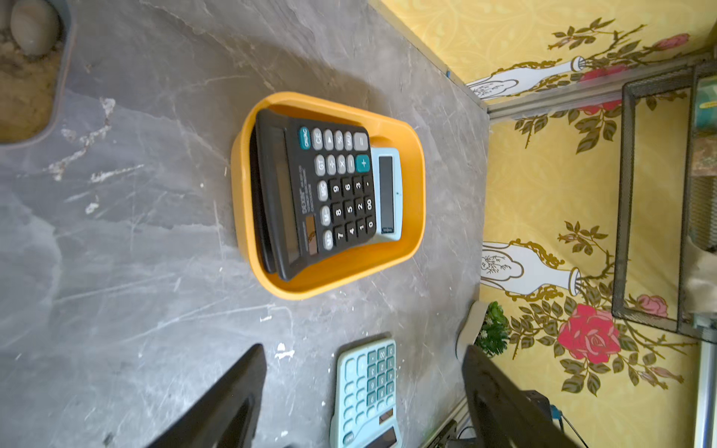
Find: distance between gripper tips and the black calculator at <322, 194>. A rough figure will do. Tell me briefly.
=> Around 0.15 m, I'd say.
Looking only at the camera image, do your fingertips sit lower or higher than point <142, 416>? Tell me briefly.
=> In the camera image, the fingertips appear higher than point <142, 416>.
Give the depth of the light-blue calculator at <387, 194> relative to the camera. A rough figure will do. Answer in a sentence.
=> The light-blue calculator at <387, 194> sits about 0.33 m away.
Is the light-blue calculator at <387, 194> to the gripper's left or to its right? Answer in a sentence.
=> It's right for the light-blue calculator at <387, 194>.
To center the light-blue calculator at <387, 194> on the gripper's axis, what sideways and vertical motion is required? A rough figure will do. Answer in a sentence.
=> In the end effector's frame, pointing the fingers straight at the light-blue calculator at <387, 194> calls for a shift of 0.04 m right and 0.04 m down.
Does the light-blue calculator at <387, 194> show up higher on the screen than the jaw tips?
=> Yes.
